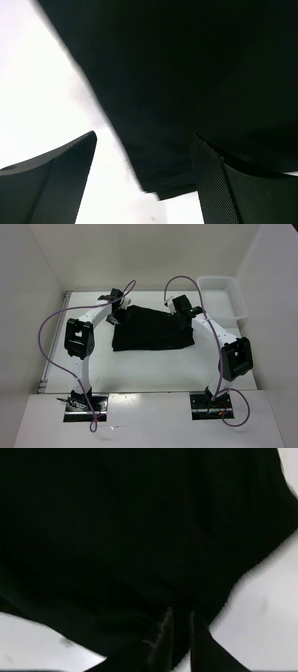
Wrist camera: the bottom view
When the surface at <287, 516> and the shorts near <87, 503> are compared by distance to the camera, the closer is the shorts near <87, 503>.
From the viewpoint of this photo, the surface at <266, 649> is 335 mm away.
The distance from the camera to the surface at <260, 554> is 278 mm.
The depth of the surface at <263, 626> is 323 mm.
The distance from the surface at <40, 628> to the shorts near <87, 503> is 105 mm.
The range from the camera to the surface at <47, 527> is 230 mm.
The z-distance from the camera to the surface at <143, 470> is 233 mm.
